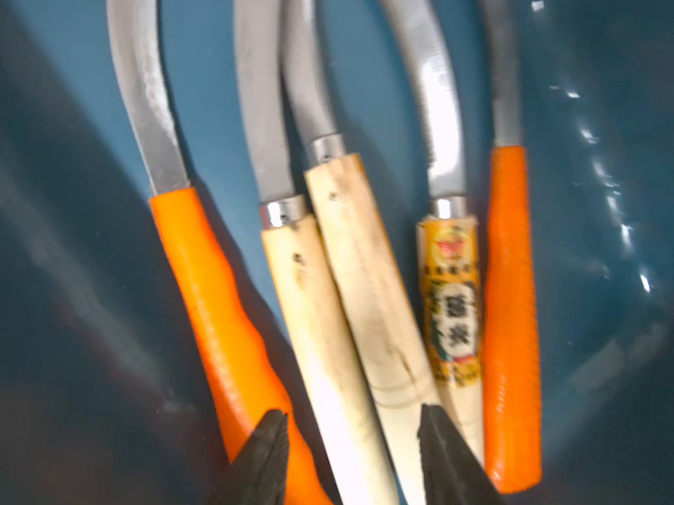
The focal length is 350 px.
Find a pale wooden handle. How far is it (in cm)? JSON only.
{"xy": [356, 241], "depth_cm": 12.0}
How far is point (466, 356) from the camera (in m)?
0.14
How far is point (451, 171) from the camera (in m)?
0.14
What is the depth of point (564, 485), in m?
0.16
